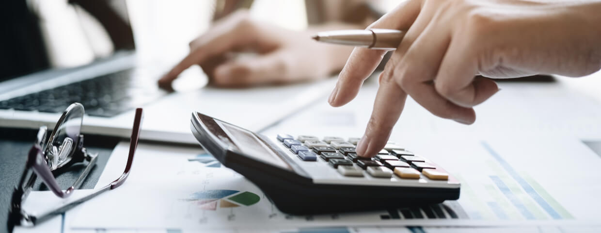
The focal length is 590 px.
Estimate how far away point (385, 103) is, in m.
0.380
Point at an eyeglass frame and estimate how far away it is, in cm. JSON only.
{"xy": [50, 180], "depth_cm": 32.0}
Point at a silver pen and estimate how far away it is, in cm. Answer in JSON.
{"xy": [363, 38], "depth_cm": 36.4}
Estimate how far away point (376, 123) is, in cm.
38.5
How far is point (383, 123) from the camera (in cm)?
38.3
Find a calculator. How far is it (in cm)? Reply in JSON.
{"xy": [324, 170], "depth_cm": 35.3}
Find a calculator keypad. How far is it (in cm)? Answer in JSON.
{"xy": [360, 164], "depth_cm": 37.4}
